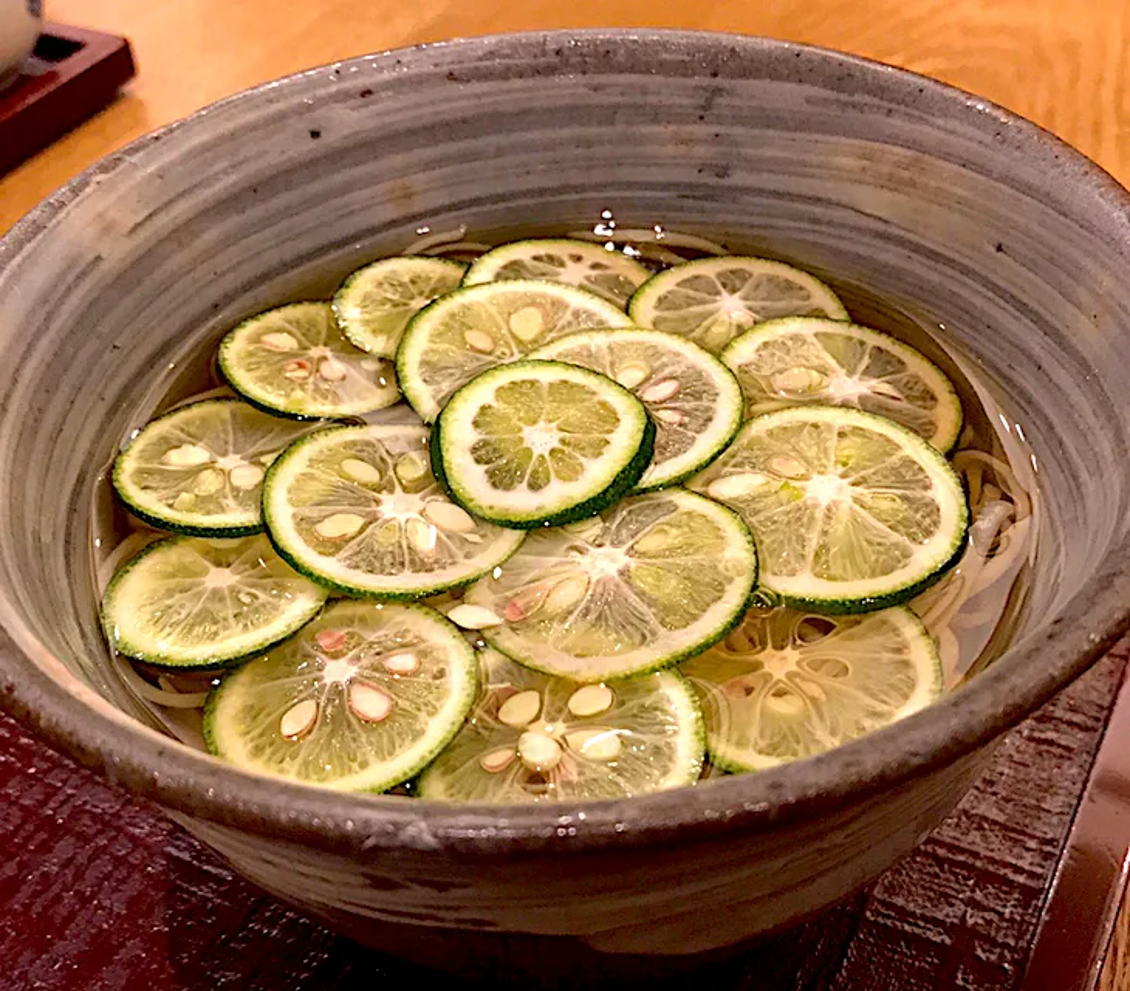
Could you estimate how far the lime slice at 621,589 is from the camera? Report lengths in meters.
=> Maybe 0.244 m.
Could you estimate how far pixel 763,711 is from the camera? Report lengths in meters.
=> Maybe 0.233 m.
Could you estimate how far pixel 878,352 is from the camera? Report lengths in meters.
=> Maybe 0.284 m.
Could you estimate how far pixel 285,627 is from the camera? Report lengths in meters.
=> Maybe 0.243 m.
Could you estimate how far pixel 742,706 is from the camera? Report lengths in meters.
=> Maybe 0.234 m.
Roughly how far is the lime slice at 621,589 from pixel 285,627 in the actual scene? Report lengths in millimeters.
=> Approximately 46 mm.
